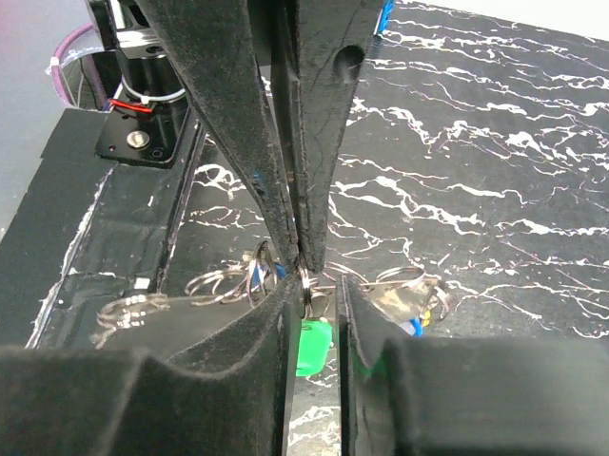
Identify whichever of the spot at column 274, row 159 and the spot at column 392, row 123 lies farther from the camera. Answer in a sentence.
Of the spot at column 274, row 159 and the spot at column 392, row 123, the camera is farther from the spot at column 392, row 123.

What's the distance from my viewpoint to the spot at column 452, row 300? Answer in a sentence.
The estimated depth of the spot at column 452, row 300 from the camera is 352 millimeters.

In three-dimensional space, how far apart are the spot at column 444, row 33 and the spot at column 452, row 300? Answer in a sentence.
Measured in 3D, the distance from the spot at column 444, row 33 to the spot at column 452, row 300 is 405 millimeters.

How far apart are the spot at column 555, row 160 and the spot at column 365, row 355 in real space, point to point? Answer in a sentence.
The spot at column 555, row 160 and the spot at column 365, row 355 are 489 millimeters apart.

